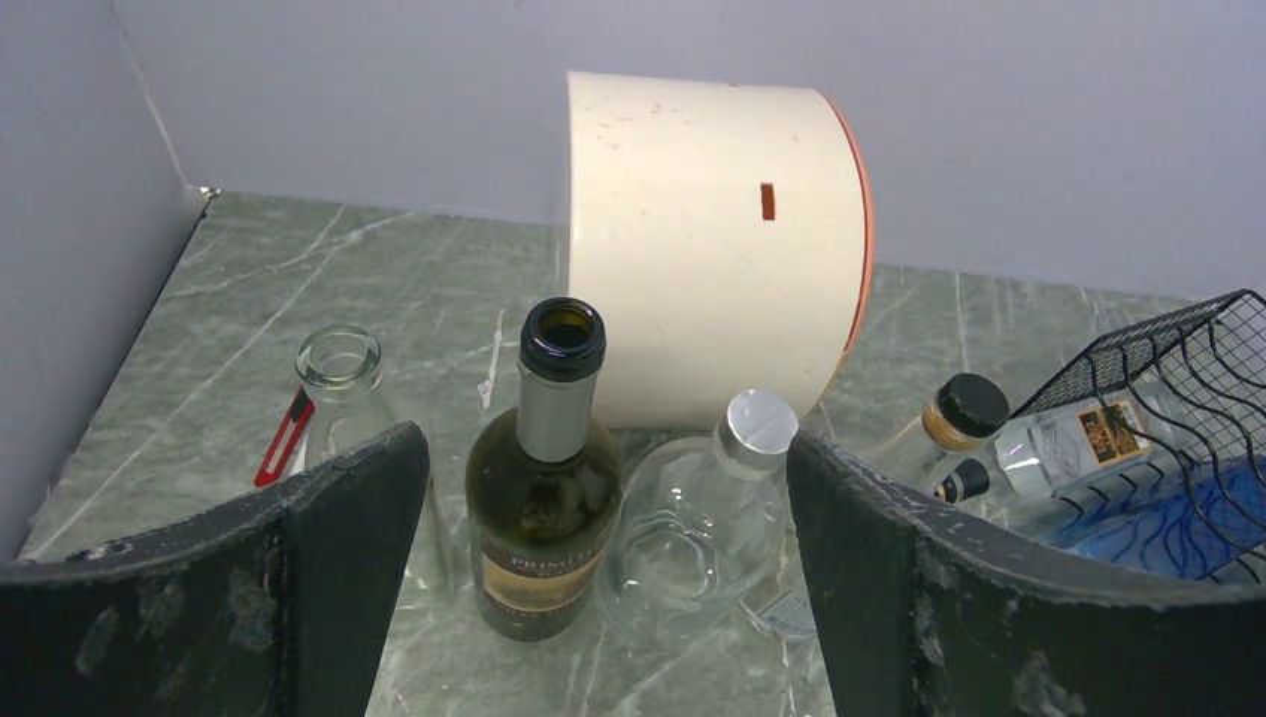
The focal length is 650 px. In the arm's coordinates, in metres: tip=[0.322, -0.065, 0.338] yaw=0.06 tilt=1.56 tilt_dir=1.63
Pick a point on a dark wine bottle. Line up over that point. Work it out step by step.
Dark wine bottle: pixel (542, 469)
Going straight down, the gripper lands at: (523, 712)
Offset right in the image ≈ -0.010 m (as if seen from straight overhead; perspective puts the point's pixel right of the landing spot)
Offset up in the image ≈ 0.053 m
Image right, in the arm's axes = (cos(yaw), sin(yaw)) = (cos(0.06), sin(0.06)) = (0.998, 0.060)
Image up, in the arm's axes = (-sin(yaw), cos(yaw)) = (-0.060, 0.998)
Move = offset right · image right + offset up · image up = -0.010 · (0.998, 0.060) + 0.053 · (-0.060, 0.998) = (-0.013, 0.052) m
Goal = tip + move = (0.322, -0.065) + (-0.013, 0.052) = (0.309, -0.013) m
Length of the move = √((-0.013)² + 0.052²) = 0.054 m
Lined up to begin with (within 0.02 m)? 0.054 ≥ 0.02, so no
